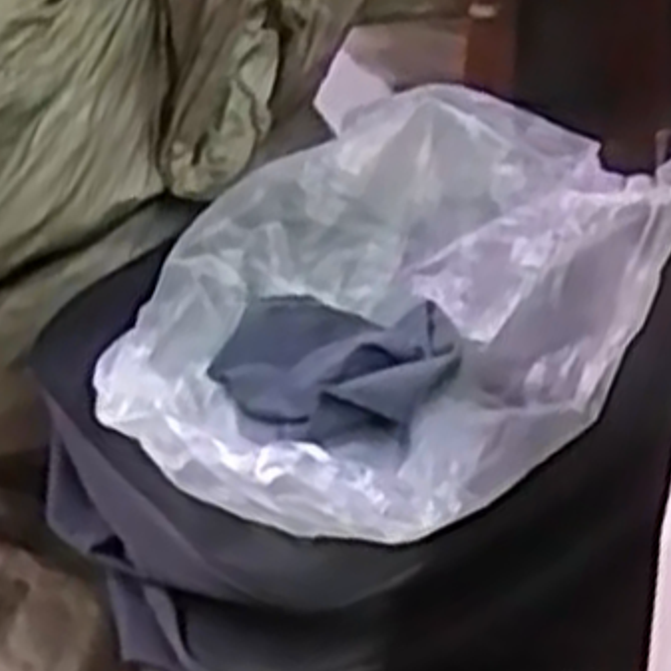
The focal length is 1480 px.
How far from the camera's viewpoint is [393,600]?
3.098ft

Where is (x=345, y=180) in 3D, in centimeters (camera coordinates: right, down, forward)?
(0.8, -11.9, 113.4)

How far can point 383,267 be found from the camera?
1144 millimetres

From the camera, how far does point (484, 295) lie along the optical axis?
1.063m

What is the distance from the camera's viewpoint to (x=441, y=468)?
92.4cm

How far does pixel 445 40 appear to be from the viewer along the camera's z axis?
2079 mm

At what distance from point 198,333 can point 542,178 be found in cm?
29.4

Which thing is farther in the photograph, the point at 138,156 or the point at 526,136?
the point at 138,156

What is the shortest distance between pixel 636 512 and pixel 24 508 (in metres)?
0.809

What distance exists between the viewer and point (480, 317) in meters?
1.054

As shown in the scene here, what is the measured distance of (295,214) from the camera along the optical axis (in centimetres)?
114.0

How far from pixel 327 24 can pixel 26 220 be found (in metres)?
0.303

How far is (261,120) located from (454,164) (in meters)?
0.202

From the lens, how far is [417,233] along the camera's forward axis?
1144 mm

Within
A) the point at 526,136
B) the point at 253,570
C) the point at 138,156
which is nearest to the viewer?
the point at 253,570

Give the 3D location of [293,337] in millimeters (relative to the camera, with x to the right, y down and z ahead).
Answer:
(-31, 1, 1093)

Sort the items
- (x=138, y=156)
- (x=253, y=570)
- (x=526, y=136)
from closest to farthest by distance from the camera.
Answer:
(x=253, y=570)
(x=526, y=136)
(x=138, y=156)

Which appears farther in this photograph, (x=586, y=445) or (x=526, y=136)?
(x=526, y=136)

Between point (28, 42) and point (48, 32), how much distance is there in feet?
0.117

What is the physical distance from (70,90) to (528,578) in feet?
1.798

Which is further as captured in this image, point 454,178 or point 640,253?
point 454,178

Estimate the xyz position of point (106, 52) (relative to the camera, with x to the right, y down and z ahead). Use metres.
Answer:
(-0.189, -0.234, 1.223)

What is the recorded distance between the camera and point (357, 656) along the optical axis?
0.934 metres
